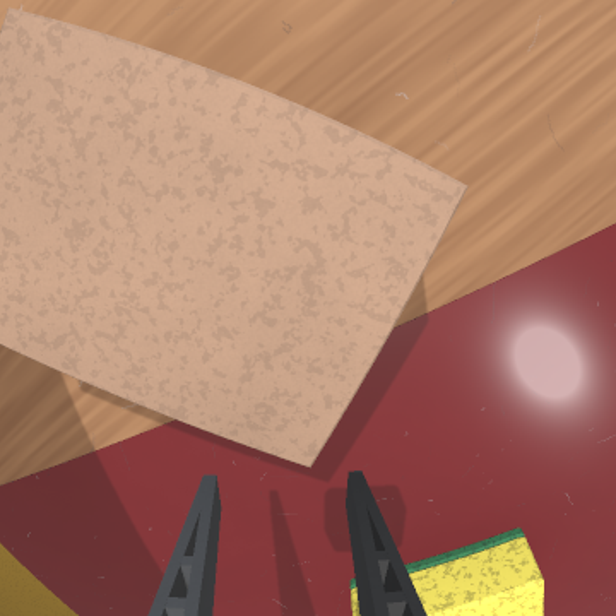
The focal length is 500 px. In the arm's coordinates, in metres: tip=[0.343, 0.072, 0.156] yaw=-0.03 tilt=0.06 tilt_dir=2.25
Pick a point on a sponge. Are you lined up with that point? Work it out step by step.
Sponge: pixel (478, 580)
Where the gripper would land: (286, 354)
Error right in the image ≈ 0.095 m
Error up in the image ≈ -0.119 m
Image right, in the arm's axes = (cos(yaw), sin(yaw)) = (cos(-0.03), sin(-0.03)) = (1.000, -0.030)
Image up, in the arm's axes = (-sin(yaw), cos(yaw)) = (0.030, 1.000)
Move = error right × image right + error up × image up = 0.095 × (1.000, -0.030) + (-0.119) × (0.030, 1.000) = (0.091, -0.122) m
Goal = tip + move = (0.343, 0.072) + (0.091, -0.122) = (0.434, -0.050) m
Length of the move = √(0.091² + (-0.122)²) = 0.152 m
Lined up (within 0.02 m)? 0.152 ≥ 0.02, so no
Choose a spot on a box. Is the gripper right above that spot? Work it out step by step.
Box: pixel (183, 235)
Where the gripper would land: (286, 354)
Error right in the image ≈ -0.021 m
Error up in the image ≈ 0.065 m
Image right, in the arm's axes = (cos(yaw), sin(yaw)) = (cos(-0.03), sin(-0.03)) = (1.000, -0.030)
Image up, in the arm's axes = (-sin(yaw), cos(yaw)) = (0.030, 1.000)
Move = error right × image right + error up × image up = -0.021 × (1.000, -0.030) + 0.065 × (0.030, 1.000) = (-0.019, 0.066) m
Goal = tip + move = (0.343, 0.072) + (-0.019, 0.066) = (0.324, 0.138) m
Length of the move = √((-0.019)² + 0.066²) = 0.069 m
Lined up (within 0.02 m)? 0.069 ≥ 0.02, so no
